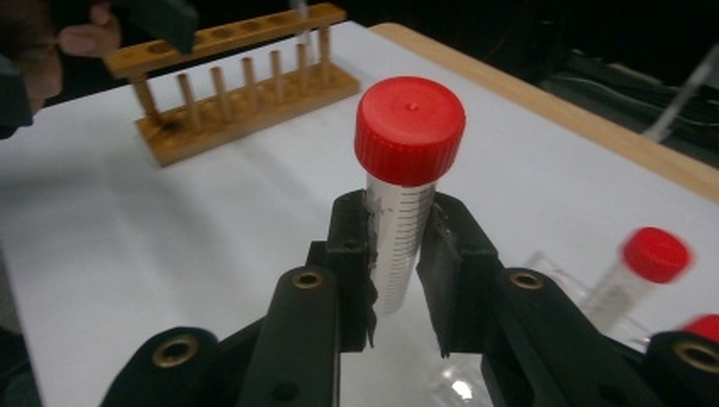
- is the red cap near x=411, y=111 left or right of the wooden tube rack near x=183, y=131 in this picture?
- right
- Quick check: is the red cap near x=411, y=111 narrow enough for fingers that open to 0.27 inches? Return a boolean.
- false
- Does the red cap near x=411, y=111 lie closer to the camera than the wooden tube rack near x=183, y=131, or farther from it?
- closer
